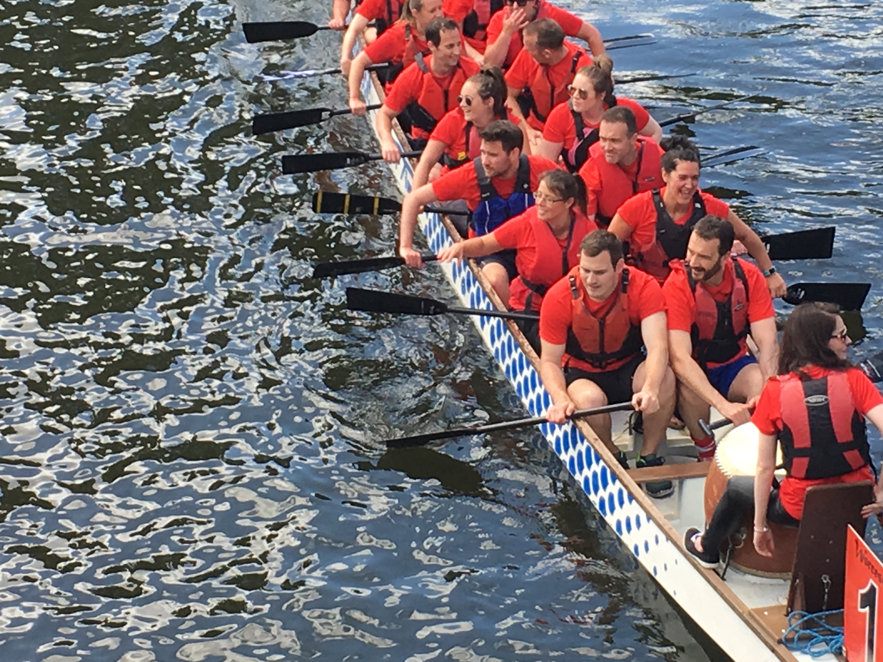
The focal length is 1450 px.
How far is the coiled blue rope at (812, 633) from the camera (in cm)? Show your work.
Edges: (780, 637), (843, 637)
Actual size ≈ 35.1 cm
Apparent size = 843 - 780 = 63 px
Depth = focal length × actual size / apparent size = 1450 × 35.1 / 63 = 807.9 cm
